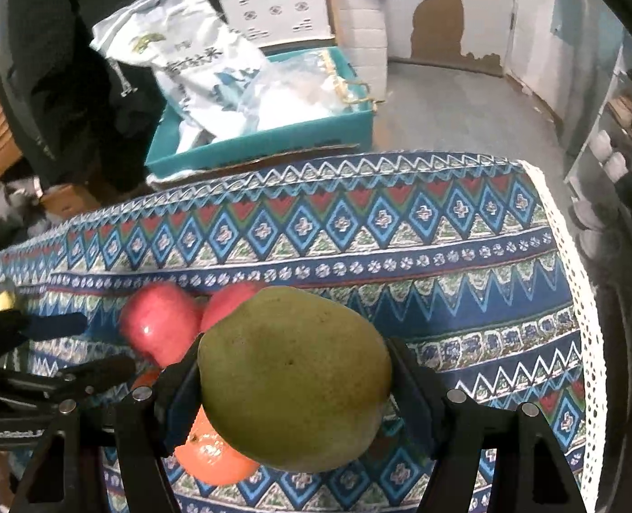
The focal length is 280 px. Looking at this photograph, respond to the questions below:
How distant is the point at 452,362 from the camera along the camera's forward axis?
7.04 inches

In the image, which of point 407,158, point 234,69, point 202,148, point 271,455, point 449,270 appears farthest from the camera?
point 234,69

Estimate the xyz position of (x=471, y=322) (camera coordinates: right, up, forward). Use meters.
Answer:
(0.122, -0.050, 0.189)

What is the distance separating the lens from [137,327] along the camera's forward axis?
15.7cm

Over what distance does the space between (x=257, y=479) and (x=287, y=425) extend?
5.46 inches

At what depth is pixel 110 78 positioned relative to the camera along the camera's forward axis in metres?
0.37

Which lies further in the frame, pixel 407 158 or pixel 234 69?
pixel 234 69

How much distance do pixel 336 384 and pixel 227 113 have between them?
0.44 metres

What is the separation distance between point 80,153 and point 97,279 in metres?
0.38

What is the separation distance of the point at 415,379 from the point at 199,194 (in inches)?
10.00

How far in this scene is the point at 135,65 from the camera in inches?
11.36

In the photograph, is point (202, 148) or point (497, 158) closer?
point (497, 158)

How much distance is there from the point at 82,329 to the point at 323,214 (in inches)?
8.99

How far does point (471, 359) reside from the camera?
6.91 inches

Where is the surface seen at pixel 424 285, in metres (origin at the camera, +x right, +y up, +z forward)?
(0.087, -0.023, 0.210)

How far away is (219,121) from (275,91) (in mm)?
103

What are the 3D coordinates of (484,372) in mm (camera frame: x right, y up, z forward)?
(126, -84, 166)

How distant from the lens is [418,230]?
0.23 meters

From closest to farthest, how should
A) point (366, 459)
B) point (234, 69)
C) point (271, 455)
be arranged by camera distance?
point (271, 455) → point (366, 459) → point (234, 69)

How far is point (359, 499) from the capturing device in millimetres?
137

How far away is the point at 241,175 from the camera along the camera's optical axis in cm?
27.5

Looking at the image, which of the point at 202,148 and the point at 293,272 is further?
the point at 202,148

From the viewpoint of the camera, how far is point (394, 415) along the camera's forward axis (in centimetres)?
16.9
